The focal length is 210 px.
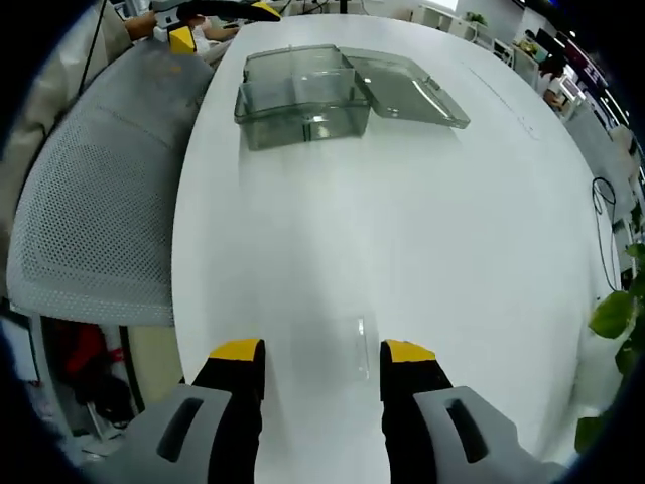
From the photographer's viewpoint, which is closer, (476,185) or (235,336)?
(235,336)

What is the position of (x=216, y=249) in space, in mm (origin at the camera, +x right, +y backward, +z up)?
(-84, -153, -2)

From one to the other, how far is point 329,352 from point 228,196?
0.483 ft

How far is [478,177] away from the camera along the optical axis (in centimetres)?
17.3

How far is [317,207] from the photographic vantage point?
16.2cm

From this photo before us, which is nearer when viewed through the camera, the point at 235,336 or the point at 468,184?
the point at 235,336

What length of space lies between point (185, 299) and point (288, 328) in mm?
87

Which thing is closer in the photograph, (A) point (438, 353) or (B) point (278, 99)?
(A) point (438, 353)

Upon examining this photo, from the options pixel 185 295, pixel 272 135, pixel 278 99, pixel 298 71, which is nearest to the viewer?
pixel 185 295

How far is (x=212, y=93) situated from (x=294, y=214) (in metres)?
0.263

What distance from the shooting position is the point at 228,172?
175 mm

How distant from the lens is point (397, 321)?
0.443 feet

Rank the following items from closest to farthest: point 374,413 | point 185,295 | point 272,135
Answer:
point 374,413
point 185,295
point 272,135

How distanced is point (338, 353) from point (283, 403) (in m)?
0.055

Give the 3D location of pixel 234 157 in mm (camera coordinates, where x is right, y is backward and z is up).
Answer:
(-86, -180, 86)

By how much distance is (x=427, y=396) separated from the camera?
0.053m

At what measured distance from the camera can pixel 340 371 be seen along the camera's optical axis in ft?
0.411

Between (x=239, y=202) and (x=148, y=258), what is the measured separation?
0.318 ft

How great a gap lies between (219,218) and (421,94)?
0.253 m

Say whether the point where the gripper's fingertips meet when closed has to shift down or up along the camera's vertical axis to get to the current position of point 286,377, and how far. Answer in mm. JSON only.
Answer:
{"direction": "down", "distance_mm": 27}

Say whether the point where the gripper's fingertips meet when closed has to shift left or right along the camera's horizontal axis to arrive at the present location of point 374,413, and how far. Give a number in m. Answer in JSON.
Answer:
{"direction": "right", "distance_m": 0.032}

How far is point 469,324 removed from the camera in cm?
13.1

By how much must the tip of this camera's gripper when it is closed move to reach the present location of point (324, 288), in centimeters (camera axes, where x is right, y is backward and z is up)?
(-0.4, -1.8, 3.3)

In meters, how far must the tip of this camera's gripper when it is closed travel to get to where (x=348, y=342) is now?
0.014

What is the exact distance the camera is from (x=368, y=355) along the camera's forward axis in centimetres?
12.8

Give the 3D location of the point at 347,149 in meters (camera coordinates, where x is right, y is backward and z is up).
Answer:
(0.022, -0.180, 0.089)

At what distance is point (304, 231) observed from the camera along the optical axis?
0.511 feet
